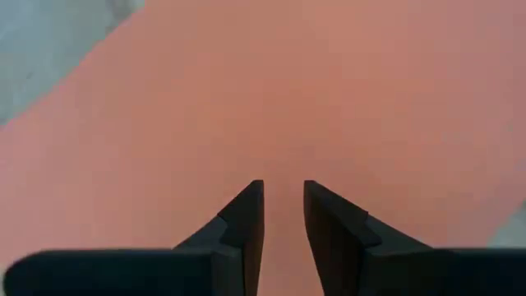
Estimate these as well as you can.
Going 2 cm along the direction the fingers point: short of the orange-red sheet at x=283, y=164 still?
yep
